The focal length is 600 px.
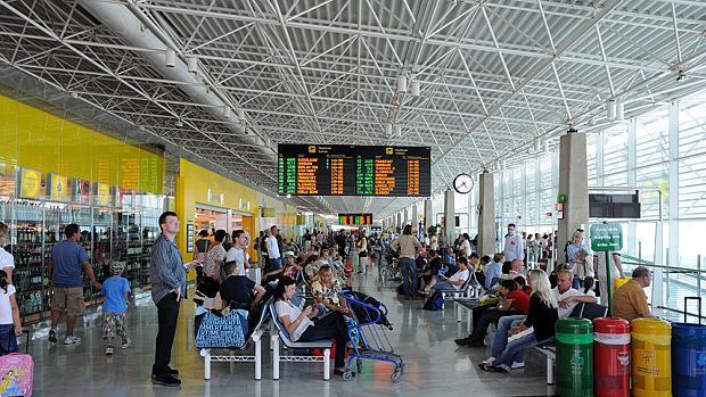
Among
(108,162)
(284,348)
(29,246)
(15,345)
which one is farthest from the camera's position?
(108,162)

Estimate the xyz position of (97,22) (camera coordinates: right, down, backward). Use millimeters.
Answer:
(-5363, -3703, -12609)

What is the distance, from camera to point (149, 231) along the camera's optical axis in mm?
16422

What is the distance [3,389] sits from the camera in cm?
525

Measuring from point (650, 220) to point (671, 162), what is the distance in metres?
3.02

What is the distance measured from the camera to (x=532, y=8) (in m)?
11.0

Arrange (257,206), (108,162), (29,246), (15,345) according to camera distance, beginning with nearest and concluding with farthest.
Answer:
(15,345), (29,246), (108,162), (257,206)

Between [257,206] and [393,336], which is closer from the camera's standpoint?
[393,336]

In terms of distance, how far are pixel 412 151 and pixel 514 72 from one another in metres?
3.43

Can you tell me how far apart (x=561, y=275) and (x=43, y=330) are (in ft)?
26.1

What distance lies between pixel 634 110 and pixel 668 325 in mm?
15967

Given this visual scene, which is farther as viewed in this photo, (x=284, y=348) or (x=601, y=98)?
(x=601, y=98)

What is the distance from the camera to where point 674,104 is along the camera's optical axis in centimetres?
1823

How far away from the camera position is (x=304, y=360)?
6633 millimetres

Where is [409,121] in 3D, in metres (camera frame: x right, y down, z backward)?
(2.10, -2.88, -22.34)

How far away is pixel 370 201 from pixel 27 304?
52686 mm

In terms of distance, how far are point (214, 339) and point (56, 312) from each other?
375cm

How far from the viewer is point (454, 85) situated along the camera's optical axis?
49.7 feet

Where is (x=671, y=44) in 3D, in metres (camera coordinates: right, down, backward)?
(7.14, -3.45, -13.49)

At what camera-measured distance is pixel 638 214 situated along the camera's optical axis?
47.9ft

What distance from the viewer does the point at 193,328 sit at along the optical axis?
32.3 ft

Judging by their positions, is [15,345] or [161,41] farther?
[161,41]

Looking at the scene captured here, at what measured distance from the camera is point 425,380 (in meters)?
6.39
